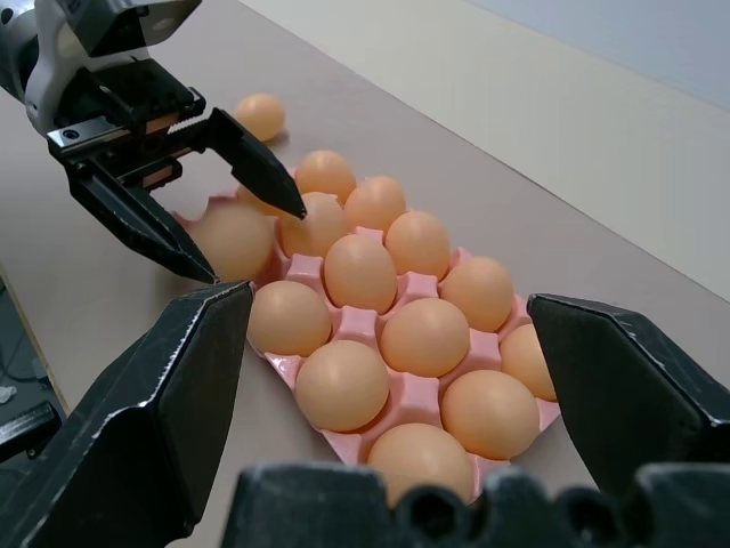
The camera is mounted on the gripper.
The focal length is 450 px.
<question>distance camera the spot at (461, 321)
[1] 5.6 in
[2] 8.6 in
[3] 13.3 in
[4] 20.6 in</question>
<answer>[2] 8.6 in</answer>
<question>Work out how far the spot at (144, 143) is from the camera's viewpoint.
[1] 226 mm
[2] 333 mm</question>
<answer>[1] 226 mm</answer>
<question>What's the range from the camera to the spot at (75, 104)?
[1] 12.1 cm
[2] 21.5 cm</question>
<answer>[2] 21.5 cm</answer>
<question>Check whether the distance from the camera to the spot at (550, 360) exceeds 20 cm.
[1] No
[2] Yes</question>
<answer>[1] No</answer>
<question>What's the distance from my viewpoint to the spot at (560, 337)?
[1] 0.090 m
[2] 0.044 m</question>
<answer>[1] 0.090 m</answer>
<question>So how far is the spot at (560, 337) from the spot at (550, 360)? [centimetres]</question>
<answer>0.7 cm</answer>
